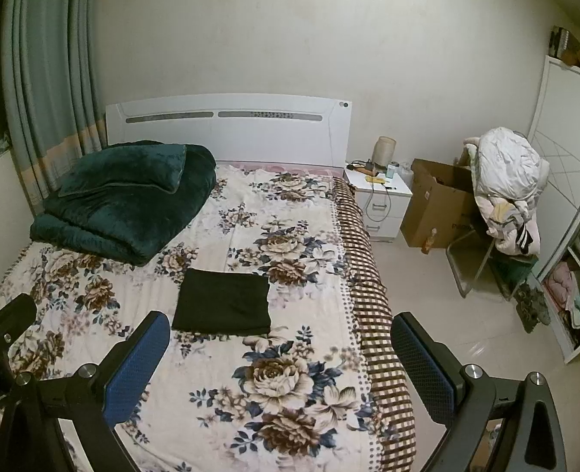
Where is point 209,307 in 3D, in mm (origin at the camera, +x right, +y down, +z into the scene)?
(-256, 228, 803)

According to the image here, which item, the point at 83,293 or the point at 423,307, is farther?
the point at 423,307

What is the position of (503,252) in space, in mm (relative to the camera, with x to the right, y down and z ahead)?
(1279, 94, 1211)

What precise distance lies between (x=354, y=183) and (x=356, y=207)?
0.30 meters

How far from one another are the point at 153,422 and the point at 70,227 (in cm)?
92.9

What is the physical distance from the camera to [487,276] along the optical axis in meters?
1.69

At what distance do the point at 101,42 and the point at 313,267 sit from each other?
2040 mm

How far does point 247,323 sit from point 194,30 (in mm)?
1675

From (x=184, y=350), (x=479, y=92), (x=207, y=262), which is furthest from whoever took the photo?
(x=479, y=92)

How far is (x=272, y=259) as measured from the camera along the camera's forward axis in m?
1.04

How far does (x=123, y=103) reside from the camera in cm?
145.6

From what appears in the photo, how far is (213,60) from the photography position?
136.2 centimetres

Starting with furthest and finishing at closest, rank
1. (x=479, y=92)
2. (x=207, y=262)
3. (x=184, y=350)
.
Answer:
(x=479, y=92) → (x=207, y=262) → (x=184, y=350)

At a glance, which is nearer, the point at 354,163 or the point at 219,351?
the point at 219,351

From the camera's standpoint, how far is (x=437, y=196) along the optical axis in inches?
61.97

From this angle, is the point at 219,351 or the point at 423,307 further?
the point at 423,307

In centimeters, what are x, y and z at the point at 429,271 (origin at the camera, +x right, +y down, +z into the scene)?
(99.1, 24.7, 169.4)

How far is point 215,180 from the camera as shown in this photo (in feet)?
4.78

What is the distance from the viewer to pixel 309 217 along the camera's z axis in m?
1.27

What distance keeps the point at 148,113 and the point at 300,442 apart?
77.22 inches

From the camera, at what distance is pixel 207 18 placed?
3.842 feet

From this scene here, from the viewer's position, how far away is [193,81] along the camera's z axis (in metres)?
1.44

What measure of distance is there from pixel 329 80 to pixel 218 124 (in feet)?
2.52
